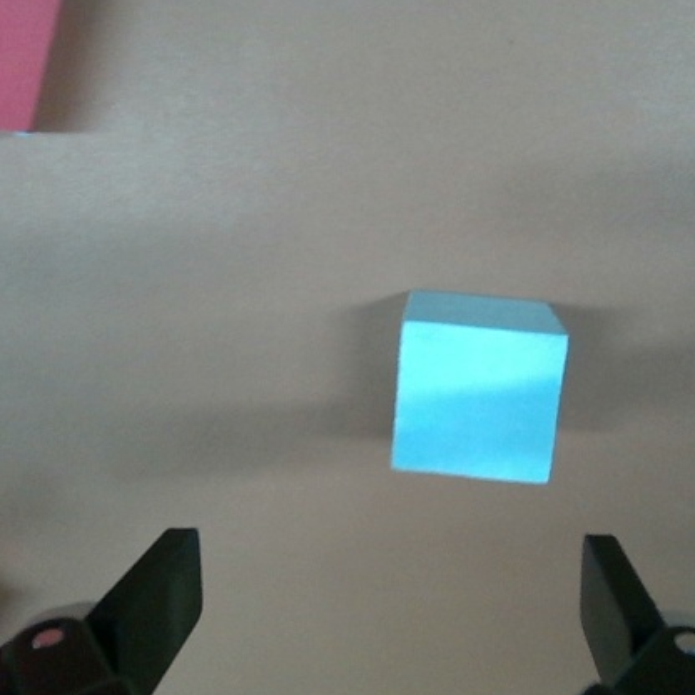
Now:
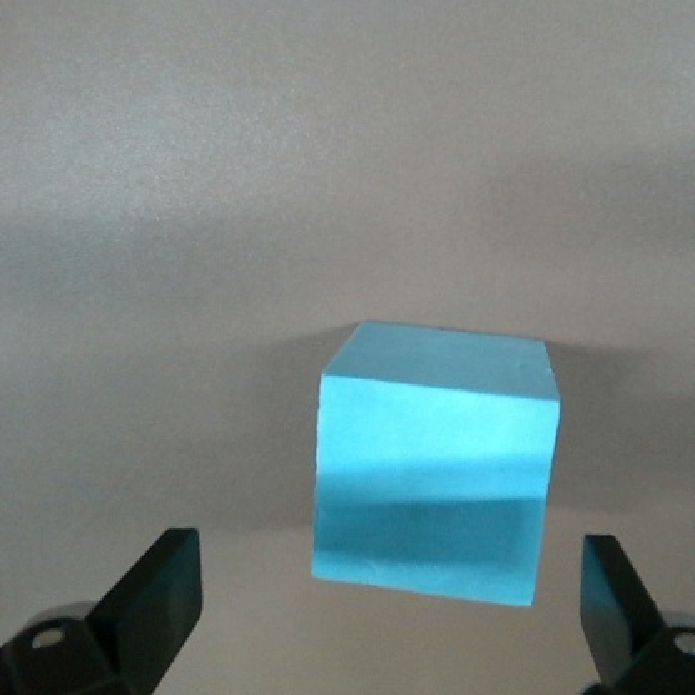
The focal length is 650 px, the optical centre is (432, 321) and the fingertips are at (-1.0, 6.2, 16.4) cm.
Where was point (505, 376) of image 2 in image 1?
[527, 322]
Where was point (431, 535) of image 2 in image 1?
[479, 435]
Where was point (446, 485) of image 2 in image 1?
[489, 398]
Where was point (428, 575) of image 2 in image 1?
[475, 464]
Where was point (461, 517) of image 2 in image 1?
[500, 421]
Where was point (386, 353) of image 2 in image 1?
[440, 308]
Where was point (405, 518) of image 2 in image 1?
[460, 424]
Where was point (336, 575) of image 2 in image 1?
[409, 466]
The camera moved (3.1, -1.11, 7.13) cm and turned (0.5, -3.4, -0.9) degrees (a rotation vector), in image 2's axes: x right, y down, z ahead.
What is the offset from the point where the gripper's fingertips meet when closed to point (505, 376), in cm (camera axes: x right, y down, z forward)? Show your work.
Match in image 1: (527, 322)
Lens distortion: small
With the camera's turn undone = (527, 322) rotated by (-0.5, 3.4, 0.9) degrees = (567, 330)
Shift in x = 567 − 505 = 62 px
Pixels from centre = 567 − 432 = 135 px
Depth = (focal length × move right − pixels from centre × move ahead) / shift = (650 × 3.1 − 135 × 7.13) / 62 = (2015 − 962.55) / 62 = 1052.45 / 62 = 17.0 cm
Right of the camera = (x − centre x) × depth / focal length = (505 − 432) × 17.0 / 650 = 1.9 cm
Down from the camera = (y − centre y) × depth / focal length = (376 − 321) × 17.0 / 650 = 1.4 cm
Offset = (right, down, depth) − fingertips = (1.9, 1.4, 17.0) − (-1.0, 6.2, 16.4) = (2.9, -4.8, 0.6) cm
Between the fingers? no
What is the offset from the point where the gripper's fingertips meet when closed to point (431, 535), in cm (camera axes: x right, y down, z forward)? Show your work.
Match in image 1: (479, 435)
Lens distortion: small
With the camera's turn undone = (479, 435) rotated by (-0.5, 3.4, 0.9) degrees = (516, 443)
Shift in y = 443 − 535 = -92 px
Pixels from centre = 443 − 321 = 122 px
Depth = (focal length × move down − pixels from centre × move ahead) / shift = (650 × (-1.11) − 122 × 7.13) / (-92) = (-721.5 − 869.86) / (-92) = -1591.36 / (-92) = 17.3 cm
Right of the camera = (x − centre x) × depth / focal length = (431 − 432) × 17.3 / 650 = 0.0 cm
Down from the camera = (y − centre y) × depth / focal length = (535 − 321) × 17.3 / 650 = 5.7 cm
Offset = (right, down, depth) − fingertips = (0.0, 5.7, 17.3) − (-1.0, 6.2, 16.4) = (1.0, -0.5, 0.9) cm
Between the fingers? maybe
